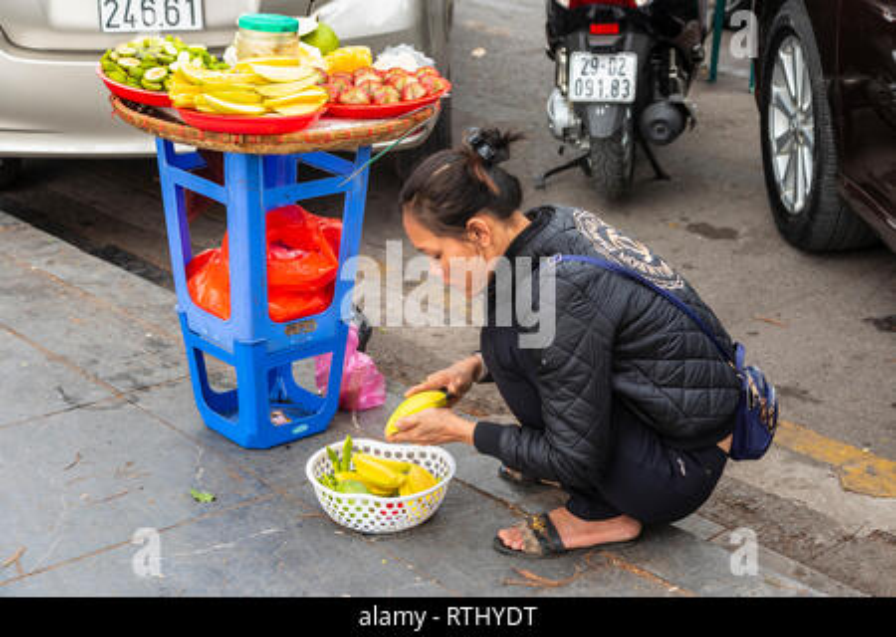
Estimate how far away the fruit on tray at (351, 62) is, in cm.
327.9
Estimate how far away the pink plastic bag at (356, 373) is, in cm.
357.4
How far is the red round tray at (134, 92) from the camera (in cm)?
306.6
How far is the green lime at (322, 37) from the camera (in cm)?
343.2
